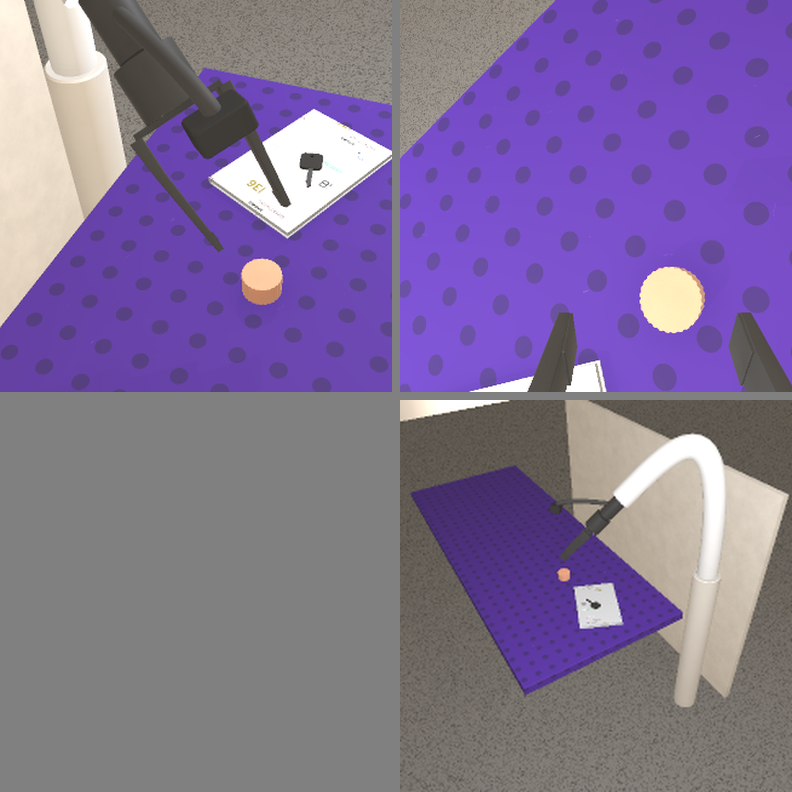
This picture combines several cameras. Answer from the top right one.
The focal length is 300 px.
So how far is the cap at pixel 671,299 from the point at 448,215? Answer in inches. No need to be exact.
9 inches.
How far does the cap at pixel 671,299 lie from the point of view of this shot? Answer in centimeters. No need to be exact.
18 centimeters.
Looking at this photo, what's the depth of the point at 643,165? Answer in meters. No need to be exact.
0.23 meters.
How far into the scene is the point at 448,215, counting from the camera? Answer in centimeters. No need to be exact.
31 centimeters.
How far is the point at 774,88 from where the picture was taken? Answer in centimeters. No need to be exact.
21 centimeters.
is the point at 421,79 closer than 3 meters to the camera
Yes.
